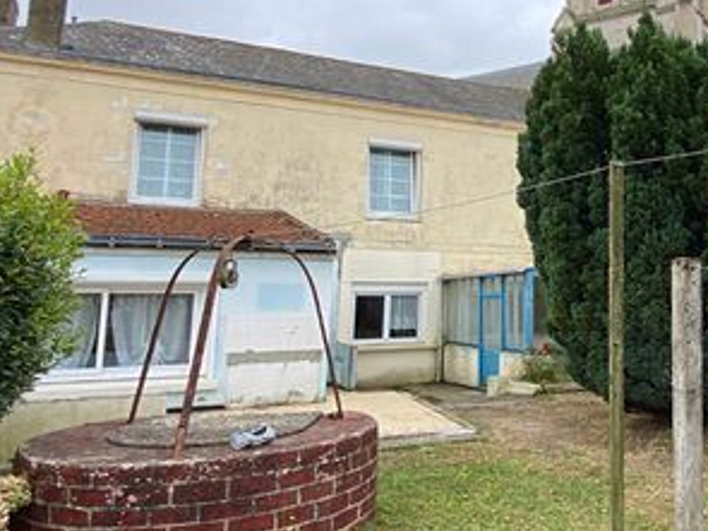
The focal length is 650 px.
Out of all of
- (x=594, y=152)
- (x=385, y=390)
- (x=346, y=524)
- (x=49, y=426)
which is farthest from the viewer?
(x=385, y=390)

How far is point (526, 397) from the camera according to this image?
1174cm

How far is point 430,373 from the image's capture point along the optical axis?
14.6m

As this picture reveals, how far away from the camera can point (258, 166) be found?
562 inches

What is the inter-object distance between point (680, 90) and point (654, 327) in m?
2.80

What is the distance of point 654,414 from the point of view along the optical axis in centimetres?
833

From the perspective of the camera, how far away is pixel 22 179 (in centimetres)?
564

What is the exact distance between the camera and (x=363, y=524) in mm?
5066

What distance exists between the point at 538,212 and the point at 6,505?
5.87 metres

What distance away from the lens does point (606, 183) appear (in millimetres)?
7187

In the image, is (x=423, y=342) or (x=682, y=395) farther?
(x=423, y=342)

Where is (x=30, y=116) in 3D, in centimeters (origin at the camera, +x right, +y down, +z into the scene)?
(-515, -264, 1355)

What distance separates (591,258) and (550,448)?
2340 millimetres

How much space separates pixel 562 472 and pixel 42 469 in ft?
14.0

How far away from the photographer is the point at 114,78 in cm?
1385

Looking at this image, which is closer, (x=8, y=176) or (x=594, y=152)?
(x=8, y=176)

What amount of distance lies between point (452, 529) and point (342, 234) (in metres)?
9.68

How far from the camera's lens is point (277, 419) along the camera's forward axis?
603 centimetres

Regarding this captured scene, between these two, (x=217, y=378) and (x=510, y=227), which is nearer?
(x=217, y=378)

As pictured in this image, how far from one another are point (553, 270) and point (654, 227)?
57.8 inches

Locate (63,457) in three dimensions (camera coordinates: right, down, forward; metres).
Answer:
(-1.61, 1.16, 4.82)

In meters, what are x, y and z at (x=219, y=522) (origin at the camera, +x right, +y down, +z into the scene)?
(-0.69, 1.55, 4.48)

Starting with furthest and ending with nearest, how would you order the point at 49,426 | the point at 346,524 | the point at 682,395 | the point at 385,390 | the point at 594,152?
the point at 385,390 > the point at 49,426 > the point at 594,152 > the point at 346,524 > the point at 682,395
